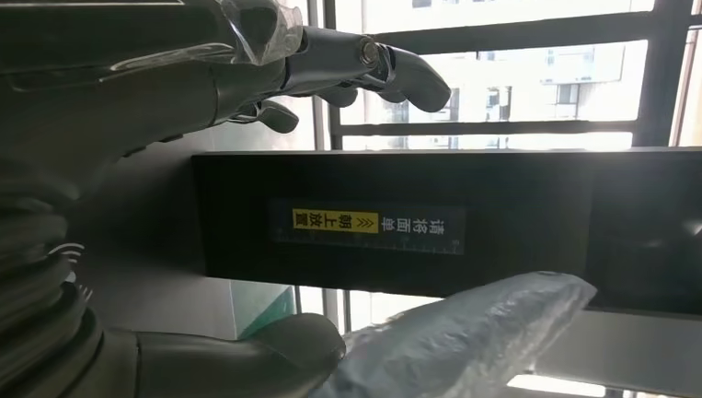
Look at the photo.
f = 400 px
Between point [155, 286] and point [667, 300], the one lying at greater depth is point [155, 286].
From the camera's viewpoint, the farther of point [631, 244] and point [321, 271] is point [321, 271].
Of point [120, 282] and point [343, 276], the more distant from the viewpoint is point [343, 276].
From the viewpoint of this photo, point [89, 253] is 334 millimeters away.
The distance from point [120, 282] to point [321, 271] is 197 millimeters.
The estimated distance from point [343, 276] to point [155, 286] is 197 millimeters.
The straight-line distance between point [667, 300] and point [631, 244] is 60 millimeters.
